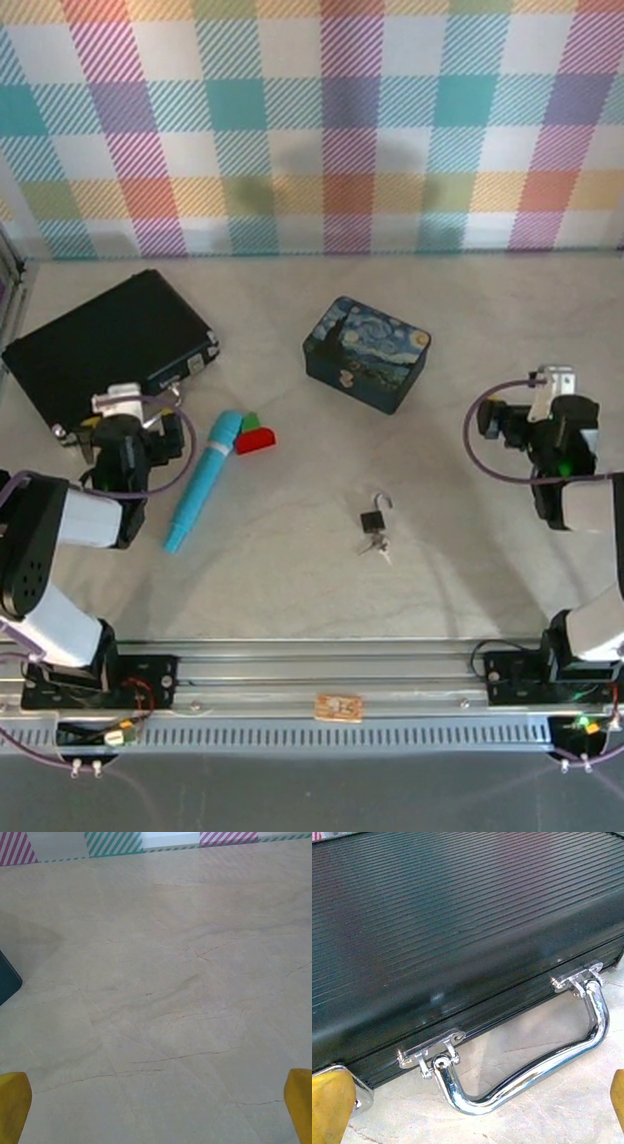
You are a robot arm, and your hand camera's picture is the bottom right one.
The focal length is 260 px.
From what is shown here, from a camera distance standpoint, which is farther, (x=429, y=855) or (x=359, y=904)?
(x=429, y=855)

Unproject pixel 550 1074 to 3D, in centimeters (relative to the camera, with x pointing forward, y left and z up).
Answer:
(13.9, -4.6, -4.8)

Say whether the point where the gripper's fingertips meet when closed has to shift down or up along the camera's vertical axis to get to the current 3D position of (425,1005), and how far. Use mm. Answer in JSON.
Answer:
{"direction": "up", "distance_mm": 28}

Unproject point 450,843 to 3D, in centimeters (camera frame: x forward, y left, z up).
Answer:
(19.8, 1.4, 11.2)

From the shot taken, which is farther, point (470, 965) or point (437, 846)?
point (437, 846)

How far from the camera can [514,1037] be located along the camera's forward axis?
160 millimetres

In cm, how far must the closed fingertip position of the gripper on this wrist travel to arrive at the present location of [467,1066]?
6.0

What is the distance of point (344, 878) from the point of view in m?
0.176

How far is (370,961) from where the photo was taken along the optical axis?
12.1cm

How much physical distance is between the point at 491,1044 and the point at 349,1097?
0.088 m

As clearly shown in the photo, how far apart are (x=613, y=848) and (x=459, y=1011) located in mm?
159

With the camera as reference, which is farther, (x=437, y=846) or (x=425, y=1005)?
(x=437, y=846)

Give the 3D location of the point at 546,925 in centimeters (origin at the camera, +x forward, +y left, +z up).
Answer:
(12.6, -3.9, 3.1)

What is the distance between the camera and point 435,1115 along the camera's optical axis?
136 mm

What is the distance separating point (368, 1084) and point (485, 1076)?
0.206 feet

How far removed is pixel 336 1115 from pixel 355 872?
159 millimetres

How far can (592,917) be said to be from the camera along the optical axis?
0.425 ft

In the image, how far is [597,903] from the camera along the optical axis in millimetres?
134

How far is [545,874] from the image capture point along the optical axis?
0.157 m

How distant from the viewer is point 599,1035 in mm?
147

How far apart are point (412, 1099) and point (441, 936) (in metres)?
0.091

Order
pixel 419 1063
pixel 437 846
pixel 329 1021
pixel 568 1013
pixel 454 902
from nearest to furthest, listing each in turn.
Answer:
1. pixel 329 1021
2. pixel 419 1063
3. pixel 454 902
4. pixel 568 1013
5. pixel 437 846

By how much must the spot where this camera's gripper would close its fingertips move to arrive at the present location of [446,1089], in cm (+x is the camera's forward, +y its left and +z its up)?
(3.3, 1.6, -1.4)

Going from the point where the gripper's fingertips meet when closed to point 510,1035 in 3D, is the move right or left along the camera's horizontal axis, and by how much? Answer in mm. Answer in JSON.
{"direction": "right", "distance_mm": 22}

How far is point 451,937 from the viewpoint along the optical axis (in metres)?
0.127

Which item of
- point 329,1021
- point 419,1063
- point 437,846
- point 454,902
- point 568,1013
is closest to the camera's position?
point 329,1021

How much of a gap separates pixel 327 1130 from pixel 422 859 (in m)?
0.172
